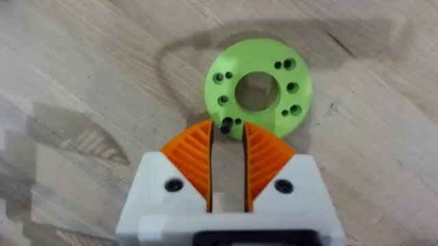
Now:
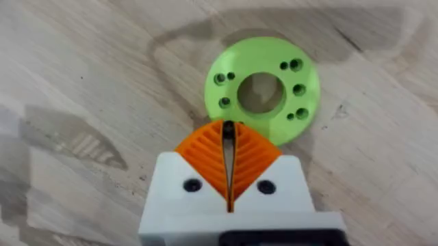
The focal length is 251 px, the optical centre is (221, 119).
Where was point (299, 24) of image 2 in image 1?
[292, 28]
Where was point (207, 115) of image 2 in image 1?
[205, 113]
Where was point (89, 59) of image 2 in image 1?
[96, 59]
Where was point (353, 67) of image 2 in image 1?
[343, 67]
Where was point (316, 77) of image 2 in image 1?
[308, 76]
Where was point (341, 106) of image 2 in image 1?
[332, 104]
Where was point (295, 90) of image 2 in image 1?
[289, 88]
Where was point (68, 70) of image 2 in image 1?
[75, 69]
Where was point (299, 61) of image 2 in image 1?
[292, 61]
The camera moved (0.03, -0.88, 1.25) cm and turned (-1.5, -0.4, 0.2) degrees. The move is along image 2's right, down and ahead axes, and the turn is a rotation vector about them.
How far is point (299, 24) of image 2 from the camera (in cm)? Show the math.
Match in image 1: (292, 28)
Lens distortion: small
Without the rotation = (292, 28) rotated by (1.5, 0.4, -0.2) degrees = (294, 20)
Parallax in x = 294 - 299 = -5 px, too small to triangulate
Estimated depth: about 19.5 cm
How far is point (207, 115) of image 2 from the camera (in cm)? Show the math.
Match in image 1: (205, 113)
Lens distortion: small
Without the rotation = (205, 113) rotated by (1.5, 0.4, -0.2) degrees = (207, 106)
Parallax in y = 106 - 115 = -9 px, too small to triangulate
Estimated depth: about 22.1 cm
